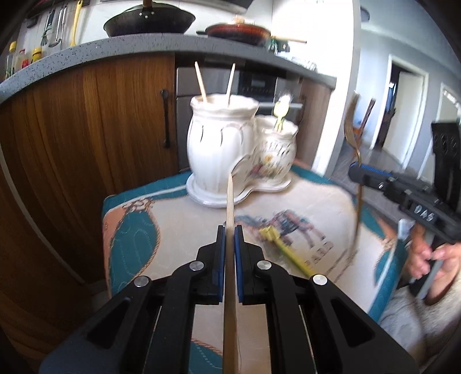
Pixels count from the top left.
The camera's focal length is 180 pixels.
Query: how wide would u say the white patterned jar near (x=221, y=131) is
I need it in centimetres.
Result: about 8.4 centimetres
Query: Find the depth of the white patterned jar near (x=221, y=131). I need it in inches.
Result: about 7.5 inches
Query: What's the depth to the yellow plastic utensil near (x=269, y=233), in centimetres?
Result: about 23.1 centimetres
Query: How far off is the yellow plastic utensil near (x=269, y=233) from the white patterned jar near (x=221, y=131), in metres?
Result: about 0.145 metres
